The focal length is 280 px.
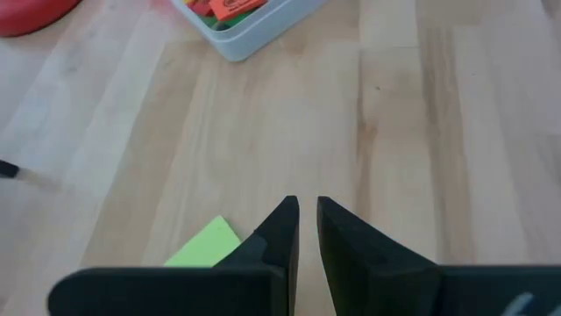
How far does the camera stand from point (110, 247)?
19.9cm

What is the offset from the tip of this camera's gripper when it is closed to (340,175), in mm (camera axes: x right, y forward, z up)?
(29, 83, 9)

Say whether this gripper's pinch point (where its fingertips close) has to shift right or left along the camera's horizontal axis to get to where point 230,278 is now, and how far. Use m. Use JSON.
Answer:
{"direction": "left", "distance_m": 0.017}

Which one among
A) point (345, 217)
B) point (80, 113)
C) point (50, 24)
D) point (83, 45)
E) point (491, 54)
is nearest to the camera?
point (345, 217)

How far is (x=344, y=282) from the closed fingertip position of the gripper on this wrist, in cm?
3.8

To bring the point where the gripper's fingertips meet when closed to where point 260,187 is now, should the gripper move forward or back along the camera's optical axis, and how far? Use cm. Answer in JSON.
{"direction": "forward", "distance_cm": 9.0}

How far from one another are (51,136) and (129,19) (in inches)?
5.91

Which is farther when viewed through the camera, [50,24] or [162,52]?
[50,24]

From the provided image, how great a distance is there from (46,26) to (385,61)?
1.263ft

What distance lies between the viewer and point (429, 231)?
6.63 inches

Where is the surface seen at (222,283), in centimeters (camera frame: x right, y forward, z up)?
(-0.8, 3.6, -1.5)

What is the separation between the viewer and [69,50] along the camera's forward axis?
1.004 feet

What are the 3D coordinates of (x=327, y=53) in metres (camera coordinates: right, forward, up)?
(0.038, 0.241, 0.091)

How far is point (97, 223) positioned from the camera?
0.209m

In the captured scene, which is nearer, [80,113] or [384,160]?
[384,160]

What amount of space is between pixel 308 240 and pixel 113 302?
15.0 centimetres

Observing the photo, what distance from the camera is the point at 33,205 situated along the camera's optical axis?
0.226m

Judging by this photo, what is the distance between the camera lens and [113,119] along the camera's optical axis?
0.251 meters

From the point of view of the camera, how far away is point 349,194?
0.611 feet

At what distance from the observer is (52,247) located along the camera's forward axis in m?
0.207

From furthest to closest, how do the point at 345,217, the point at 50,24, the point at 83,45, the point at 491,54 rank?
the point at 50,24 → the point at 83,45 → the point at 491,54 → the point at 345,217

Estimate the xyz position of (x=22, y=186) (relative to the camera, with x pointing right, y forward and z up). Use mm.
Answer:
(-219, 236, -22)

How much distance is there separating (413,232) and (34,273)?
0.852ft

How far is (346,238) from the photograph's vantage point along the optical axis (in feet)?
0.235

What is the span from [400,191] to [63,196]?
0.255m

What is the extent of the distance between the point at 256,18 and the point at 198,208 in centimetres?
15.4
